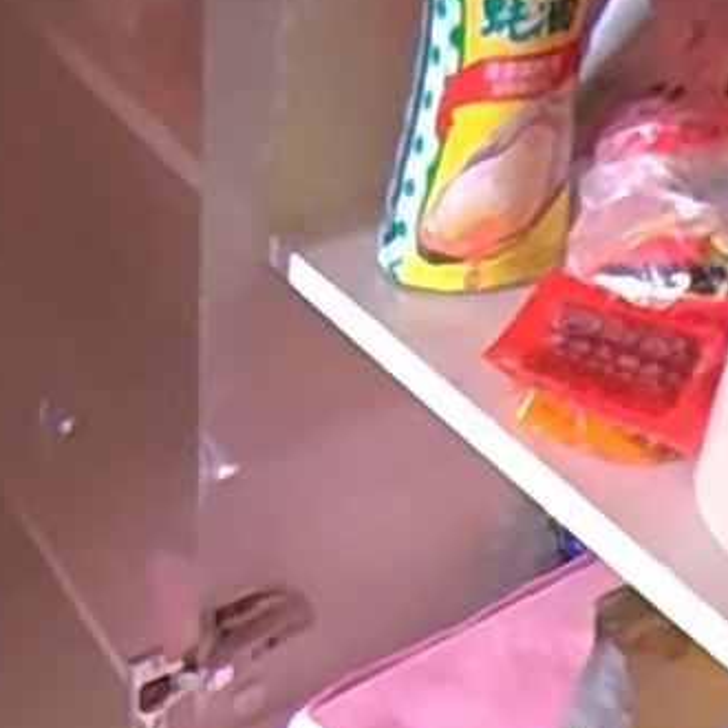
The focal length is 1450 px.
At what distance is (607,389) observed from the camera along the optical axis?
0.55 metres

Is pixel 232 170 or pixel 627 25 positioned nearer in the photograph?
pixel 627 25

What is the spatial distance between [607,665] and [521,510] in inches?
12.90

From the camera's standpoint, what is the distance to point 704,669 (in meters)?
0.67

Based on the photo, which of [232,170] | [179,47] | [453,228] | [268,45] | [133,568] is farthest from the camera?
[133,568]

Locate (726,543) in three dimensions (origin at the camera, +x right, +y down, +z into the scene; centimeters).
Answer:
(12.7, 6.3, 51.8)

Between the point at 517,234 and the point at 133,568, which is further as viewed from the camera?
the point at 133,568

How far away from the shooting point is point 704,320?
58.5 centimetres

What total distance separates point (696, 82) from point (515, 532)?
0.38 meters

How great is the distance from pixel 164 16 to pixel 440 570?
0.42m

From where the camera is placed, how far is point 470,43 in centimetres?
57.7

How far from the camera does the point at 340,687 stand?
0.81 meters

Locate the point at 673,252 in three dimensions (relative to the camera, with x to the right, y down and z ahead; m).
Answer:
(0.122, -0.044, 0.587)

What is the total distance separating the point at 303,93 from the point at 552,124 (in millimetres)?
149

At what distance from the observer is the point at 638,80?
2.203 feet

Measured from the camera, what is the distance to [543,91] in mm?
602

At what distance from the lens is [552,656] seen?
84.2cm

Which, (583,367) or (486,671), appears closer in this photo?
(583,367)

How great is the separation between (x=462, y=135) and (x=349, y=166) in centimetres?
17.4

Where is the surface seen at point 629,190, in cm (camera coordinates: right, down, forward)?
(10.9, -7.1, 60.9)

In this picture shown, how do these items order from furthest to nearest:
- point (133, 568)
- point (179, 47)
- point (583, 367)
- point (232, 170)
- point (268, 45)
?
point (133, 568)
point (179, 47)
point (232, 170)
point (268, 45)
point (583, 367)

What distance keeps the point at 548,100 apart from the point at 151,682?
1.224ft

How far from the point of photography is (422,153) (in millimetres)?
606
